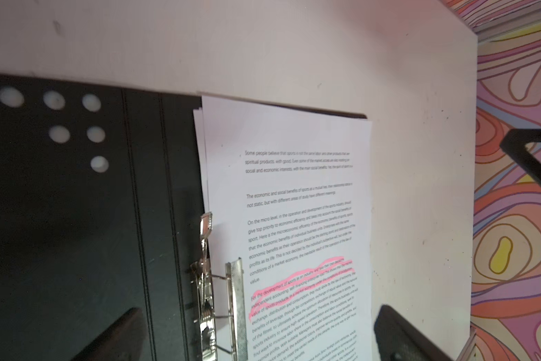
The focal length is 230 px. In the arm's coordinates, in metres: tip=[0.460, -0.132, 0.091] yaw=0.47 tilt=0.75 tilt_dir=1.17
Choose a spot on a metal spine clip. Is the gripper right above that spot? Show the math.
Metal spine clip: pixel (205, 302)
Spot straight below the gripper: (185, 270)
Gap right in the image ≈ 0.015 m
Gap up in the image ≈ -0.024 m
Image right, in the arm's axes = (cos(yaw), sin(yaw)) = (cos(0.47), sin(0.47)) = (0.892, 0.453)
Image up, in the arm's axes = (-sin(yaw), cos(yaw)) = (-0.453, 0.892)
Move = gap right × image right + gap up × image up = 0.015 × (0.892, 0.453) + (-0.024) × (-0.453, 0.892) = (0.024, -0.015) m
New position = tip + move = (0.460, -0.132) + (0.024, -0.015) = (0.484, -0.147) m
Length of the move = √(0.024² + (-0.015)²) = 0.028 m
Lined up (within 0.02 m)? 0.028 ≥ 0.02, so no
